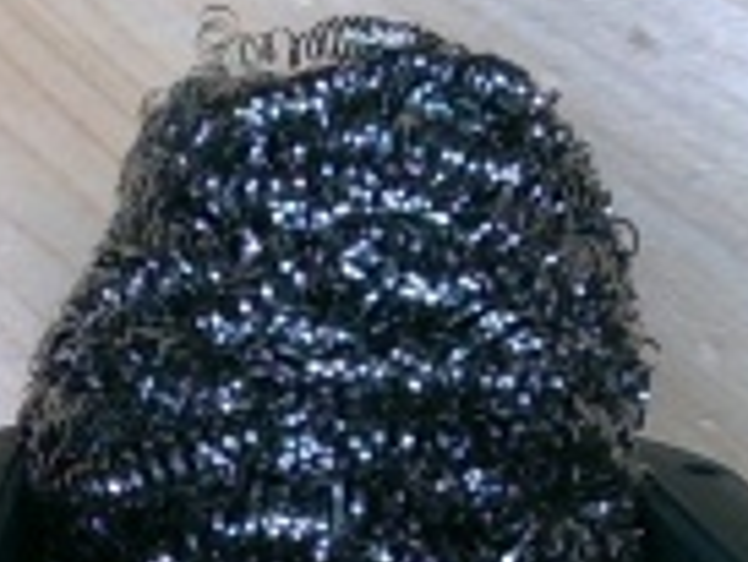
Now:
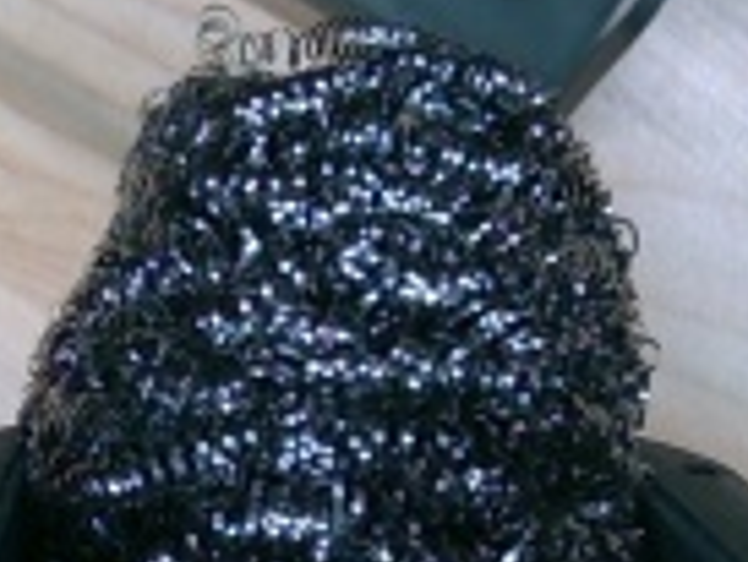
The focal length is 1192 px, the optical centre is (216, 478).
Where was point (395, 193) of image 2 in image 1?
moved
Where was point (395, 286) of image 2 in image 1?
moved
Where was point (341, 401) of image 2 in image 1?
moved
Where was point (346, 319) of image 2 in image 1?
moved
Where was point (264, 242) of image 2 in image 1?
moved
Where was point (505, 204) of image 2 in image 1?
on the gripper
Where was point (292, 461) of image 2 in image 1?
moved
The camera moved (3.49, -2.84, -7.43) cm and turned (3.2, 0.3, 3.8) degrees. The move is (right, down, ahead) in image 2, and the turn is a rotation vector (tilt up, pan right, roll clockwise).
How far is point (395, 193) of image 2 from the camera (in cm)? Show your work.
In image 1: it moved, so can't triangulate
Depth ≈ 7.4 cm
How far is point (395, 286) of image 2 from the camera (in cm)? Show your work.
In image 1: it moved, so can't triangulate
Depth ≈ 7.3 cm
